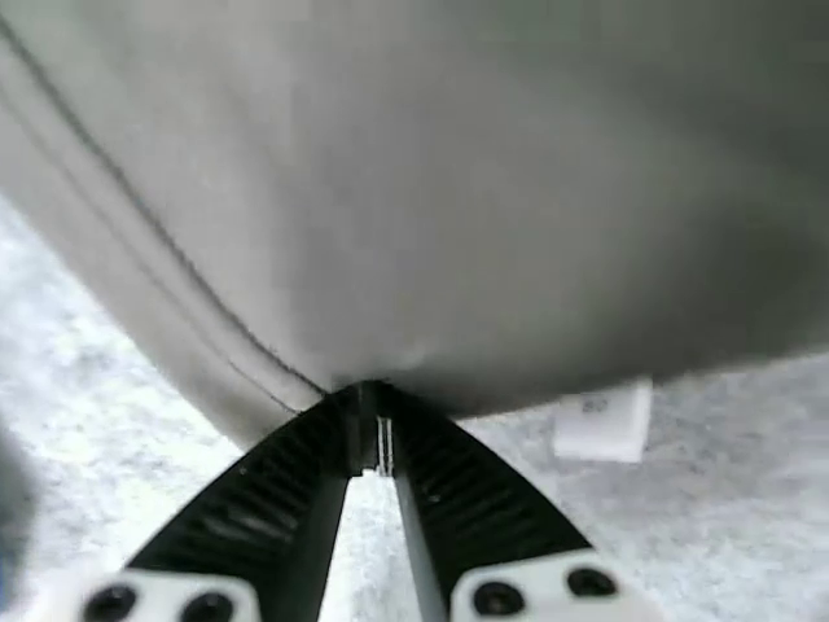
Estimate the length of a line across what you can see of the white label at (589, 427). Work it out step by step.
Actual span ~ 2.3 cm
Endpoints: (550, 433), (649, 420)
Span in the image = sqrt((649 - 550)**2 + (433 - 420)**2) = 100 px
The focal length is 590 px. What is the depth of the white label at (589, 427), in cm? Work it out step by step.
Depth = focal length * actual span / span in the image = 590 * 2.3 / 100 = 13.6 cm
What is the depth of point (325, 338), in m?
0.161
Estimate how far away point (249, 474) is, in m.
0.128
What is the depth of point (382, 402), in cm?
15.9
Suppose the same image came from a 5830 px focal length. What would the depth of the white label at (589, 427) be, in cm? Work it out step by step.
Depth = focal length * actual span / span in the image = 5830 * 2.3 / 100 = 134.1 cm
